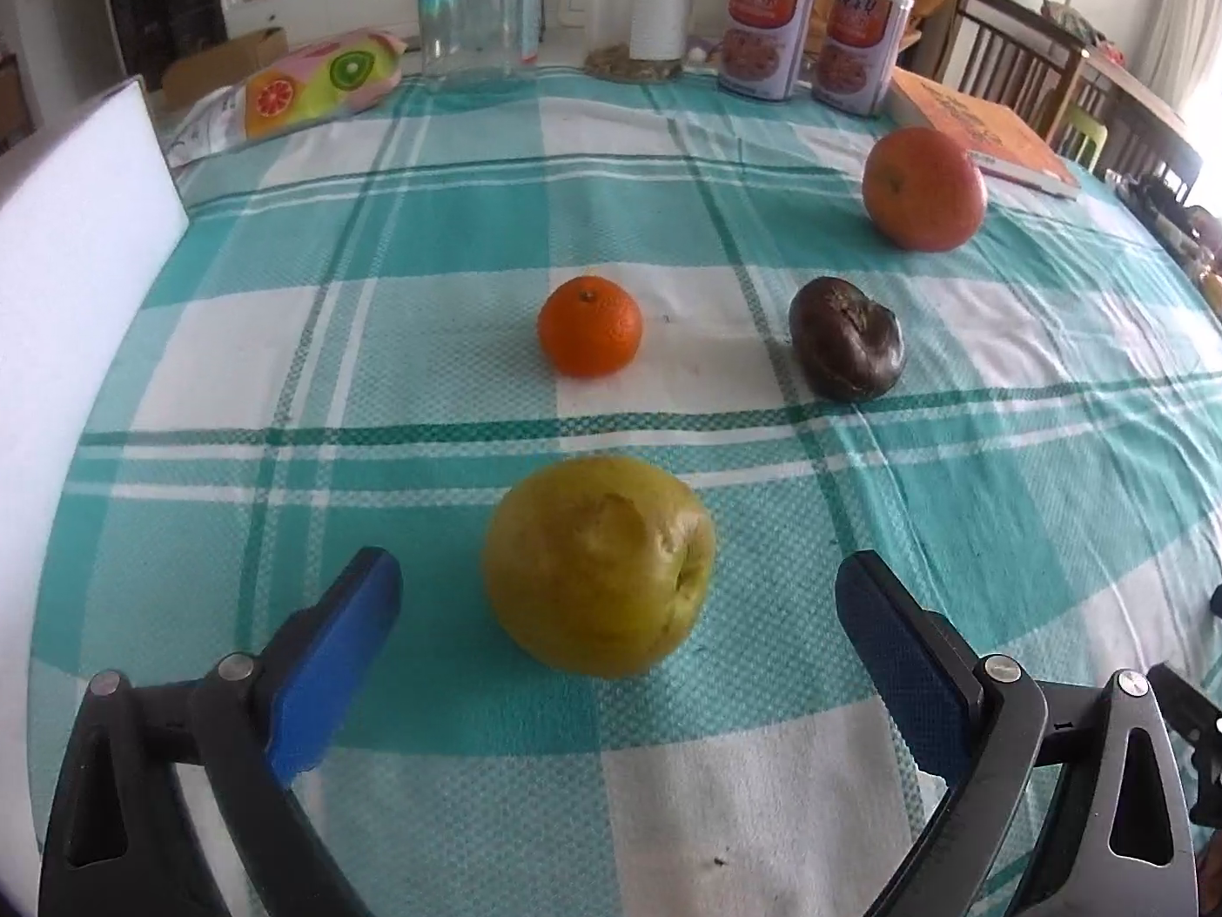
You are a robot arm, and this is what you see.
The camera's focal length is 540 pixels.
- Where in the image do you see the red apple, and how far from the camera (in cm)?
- (x=925, y=188), 21.2 cm
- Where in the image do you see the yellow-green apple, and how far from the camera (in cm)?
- (x=599, y=563), 9.6 cm
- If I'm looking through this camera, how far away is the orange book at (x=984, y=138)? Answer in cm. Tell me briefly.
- Relative to the camera, the orange book at (x=984, y=138) sits at a depth of 34.1 cm.
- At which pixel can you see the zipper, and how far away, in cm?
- The camera can't see the zipper from here.
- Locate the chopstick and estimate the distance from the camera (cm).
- This photo doesn't show any chopstick.
